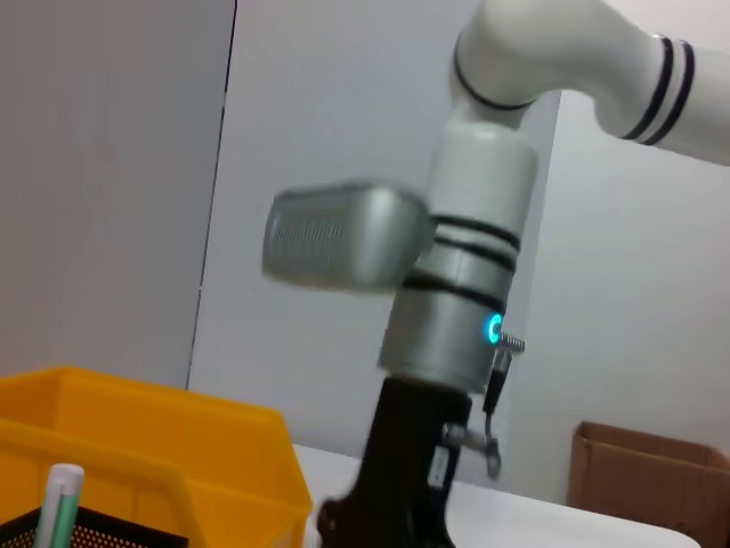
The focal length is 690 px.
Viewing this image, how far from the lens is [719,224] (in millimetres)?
2484

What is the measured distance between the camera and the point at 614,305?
8.407 ft

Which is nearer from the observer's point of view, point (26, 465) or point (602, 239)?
point (26, 465)

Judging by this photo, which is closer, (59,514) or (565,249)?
(59,514)

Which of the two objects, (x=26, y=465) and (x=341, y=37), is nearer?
(x=26, y=465)

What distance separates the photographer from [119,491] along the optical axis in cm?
37.9

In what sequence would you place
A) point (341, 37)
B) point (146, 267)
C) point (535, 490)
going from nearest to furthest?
point (146, 267), point (341, 37), point (535, 490)

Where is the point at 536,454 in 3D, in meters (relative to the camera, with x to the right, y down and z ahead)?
(0.675, 0.669, 2.635)

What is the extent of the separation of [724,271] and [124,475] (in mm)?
2556

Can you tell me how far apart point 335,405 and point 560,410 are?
6.457ft

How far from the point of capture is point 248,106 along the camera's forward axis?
865 mm

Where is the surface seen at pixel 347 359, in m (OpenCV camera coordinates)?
(-0.012, 0.099, 0.839)

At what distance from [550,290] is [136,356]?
207.8 centimetres

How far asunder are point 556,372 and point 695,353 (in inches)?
19.14

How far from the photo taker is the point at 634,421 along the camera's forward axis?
2.565 meters

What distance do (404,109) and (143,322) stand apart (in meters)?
0.386

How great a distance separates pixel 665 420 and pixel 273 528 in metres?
2.399

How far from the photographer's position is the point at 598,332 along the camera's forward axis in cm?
257.7

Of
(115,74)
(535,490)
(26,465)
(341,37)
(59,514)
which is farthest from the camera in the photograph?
(535,490)

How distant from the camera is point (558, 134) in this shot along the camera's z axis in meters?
2.570

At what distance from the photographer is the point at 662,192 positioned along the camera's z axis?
8.226ft

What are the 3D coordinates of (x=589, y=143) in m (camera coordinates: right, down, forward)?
(0.844, -0.490, 2.550)

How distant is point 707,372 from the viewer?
2517 millimetres
